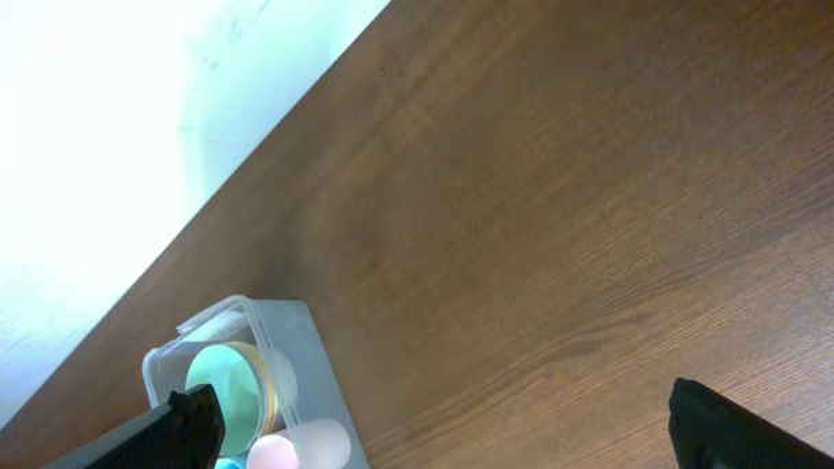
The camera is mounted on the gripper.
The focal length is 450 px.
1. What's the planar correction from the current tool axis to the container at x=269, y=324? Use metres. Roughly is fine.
0.17 metres to the left; 0.19 metres down
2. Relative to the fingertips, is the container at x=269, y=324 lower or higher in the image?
higher
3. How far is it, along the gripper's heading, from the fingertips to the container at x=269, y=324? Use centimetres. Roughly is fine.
approx. 30 centimetres
